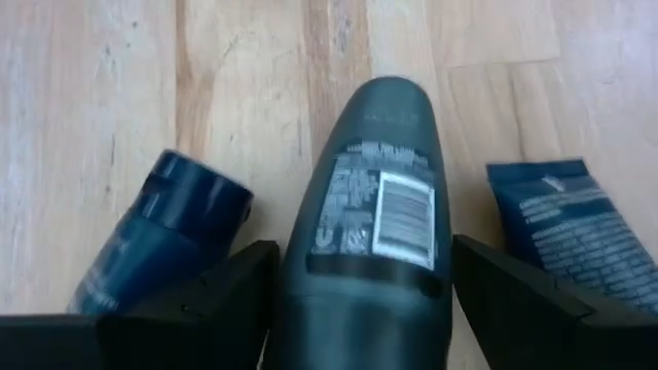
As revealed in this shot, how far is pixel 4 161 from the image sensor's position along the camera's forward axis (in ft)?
0.376

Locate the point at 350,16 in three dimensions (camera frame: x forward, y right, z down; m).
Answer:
(0.121, 0.007, -0.063)

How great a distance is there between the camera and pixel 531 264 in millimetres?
89

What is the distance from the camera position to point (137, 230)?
0.083 meters

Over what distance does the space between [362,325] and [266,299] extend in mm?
32

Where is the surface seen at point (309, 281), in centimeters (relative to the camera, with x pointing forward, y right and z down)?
(7.8, -0.5, 2.2)

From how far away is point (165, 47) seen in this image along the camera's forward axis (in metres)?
0.120

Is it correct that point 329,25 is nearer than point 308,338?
No

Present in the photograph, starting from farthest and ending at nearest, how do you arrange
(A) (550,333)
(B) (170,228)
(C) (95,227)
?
(C) (95,227) → (B) (170,228) → (A) (550,333)

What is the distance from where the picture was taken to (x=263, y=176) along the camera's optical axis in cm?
11.3

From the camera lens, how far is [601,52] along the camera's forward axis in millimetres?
118

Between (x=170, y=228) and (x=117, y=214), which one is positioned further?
(x=117, y=214)

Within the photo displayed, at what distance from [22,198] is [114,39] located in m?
0.064

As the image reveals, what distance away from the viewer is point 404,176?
0.279ft

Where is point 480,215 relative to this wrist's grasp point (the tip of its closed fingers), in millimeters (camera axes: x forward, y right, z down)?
(1, 40, -10)

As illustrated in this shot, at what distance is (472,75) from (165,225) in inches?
4.33

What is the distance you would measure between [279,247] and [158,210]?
39mm

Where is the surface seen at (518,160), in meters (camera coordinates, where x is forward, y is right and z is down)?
(0.113, 0.064, -0.010)

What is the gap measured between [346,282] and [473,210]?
0.059 meters

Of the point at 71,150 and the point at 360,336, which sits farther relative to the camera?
the point at 71,150

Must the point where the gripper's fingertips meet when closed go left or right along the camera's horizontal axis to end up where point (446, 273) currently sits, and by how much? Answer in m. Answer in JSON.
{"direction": "right", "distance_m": 0.019}

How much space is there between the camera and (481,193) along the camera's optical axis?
0.367 ft

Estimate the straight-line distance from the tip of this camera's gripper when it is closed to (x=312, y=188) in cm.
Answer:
3.0

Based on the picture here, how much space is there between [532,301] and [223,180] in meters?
0.079

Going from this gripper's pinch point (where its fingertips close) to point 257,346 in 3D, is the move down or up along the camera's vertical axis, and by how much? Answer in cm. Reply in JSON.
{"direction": "down", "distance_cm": 2.2}

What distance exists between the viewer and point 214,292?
6.8cm

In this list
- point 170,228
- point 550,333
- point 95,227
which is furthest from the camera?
point 95,227
